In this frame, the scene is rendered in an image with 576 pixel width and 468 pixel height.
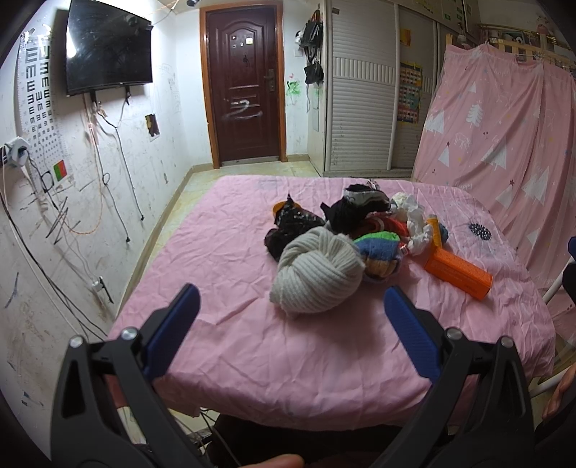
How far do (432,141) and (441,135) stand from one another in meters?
0.11

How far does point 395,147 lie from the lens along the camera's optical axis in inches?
83.54

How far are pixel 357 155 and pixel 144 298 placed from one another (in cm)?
222.2

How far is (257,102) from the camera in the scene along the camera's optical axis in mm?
2202

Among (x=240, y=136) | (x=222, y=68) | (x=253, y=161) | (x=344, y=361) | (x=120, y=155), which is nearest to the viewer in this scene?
(x=344, y=361)

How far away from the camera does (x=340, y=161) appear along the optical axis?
2114mm

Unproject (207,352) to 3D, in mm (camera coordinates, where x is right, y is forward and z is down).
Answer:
(-73, 161, 108)

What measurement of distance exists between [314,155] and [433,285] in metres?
2.34

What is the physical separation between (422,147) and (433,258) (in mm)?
1731

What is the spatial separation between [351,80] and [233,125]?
54.95 inches

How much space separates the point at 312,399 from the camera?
0.13 meters

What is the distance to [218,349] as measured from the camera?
0.540 ft

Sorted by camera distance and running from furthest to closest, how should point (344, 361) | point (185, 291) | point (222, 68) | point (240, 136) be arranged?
point (240, 136)
point (222, 68)
point (344, 361)
point (185, 291)

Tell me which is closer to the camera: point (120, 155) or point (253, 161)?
point (120, 155)

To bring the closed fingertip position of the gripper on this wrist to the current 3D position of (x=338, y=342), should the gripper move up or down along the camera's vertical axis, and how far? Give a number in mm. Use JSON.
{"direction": "down", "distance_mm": 64}

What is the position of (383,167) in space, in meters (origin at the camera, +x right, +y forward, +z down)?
(1.007, 2.215, -0.654)

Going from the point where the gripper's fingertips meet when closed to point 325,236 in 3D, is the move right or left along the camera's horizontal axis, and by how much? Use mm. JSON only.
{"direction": "right", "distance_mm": 32}

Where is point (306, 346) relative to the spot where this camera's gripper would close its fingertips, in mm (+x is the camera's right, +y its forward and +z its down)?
(13, 39, 66)

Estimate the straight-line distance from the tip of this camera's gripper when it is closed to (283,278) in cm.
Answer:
6.1

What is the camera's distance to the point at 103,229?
825mm

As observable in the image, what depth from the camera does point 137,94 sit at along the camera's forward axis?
107.3cm

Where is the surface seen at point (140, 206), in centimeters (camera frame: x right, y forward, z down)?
(-101.8, 124.3, -14.5)

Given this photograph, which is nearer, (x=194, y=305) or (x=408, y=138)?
(x=194, y=305)

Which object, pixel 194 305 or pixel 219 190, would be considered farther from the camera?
pixel 219 190

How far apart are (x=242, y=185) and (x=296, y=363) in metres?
0.34

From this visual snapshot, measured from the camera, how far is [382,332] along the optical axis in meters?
0.17

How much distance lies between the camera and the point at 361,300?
0.675ft
